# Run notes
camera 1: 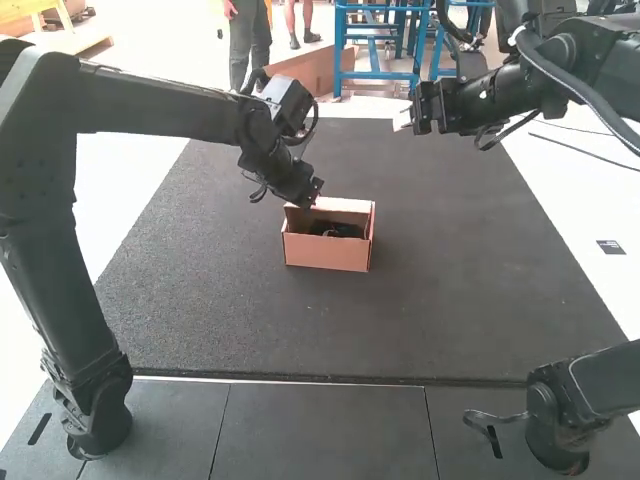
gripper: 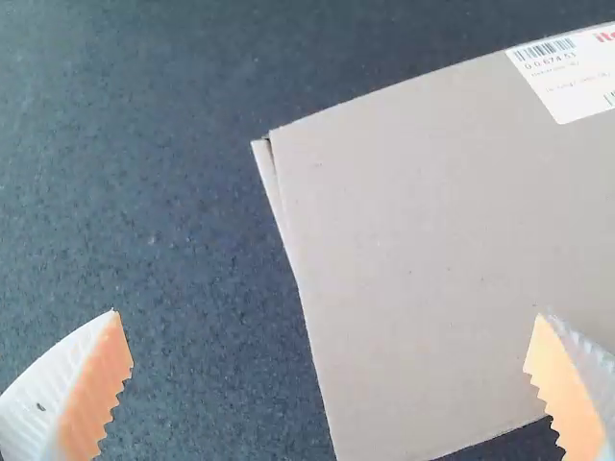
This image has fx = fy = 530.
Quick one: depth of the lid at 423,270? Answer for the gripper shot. approx. 16.1cm
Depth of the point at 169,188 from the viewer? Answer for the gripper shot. approx. 29.3cm
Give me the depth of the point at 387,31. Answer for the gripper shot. approx. 28.5cm
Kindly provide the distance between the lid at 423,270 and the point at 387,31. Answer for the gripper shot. approx. 18.0cm
